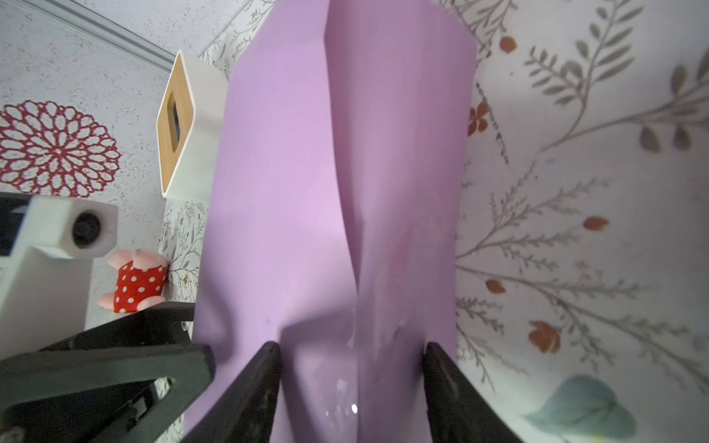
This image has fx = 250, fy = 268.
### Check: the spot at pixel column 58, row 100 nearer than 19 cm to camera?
no

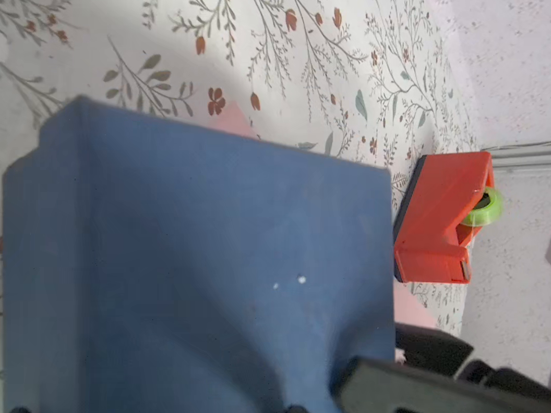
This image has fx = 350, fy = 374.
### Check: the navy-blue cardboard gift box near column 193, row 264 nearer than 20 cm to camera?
yes

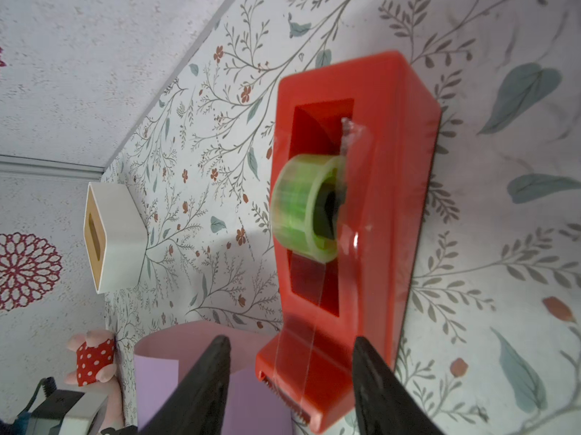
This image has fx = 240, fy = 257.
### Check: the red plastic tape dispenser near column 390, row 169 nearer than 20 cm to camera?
yes

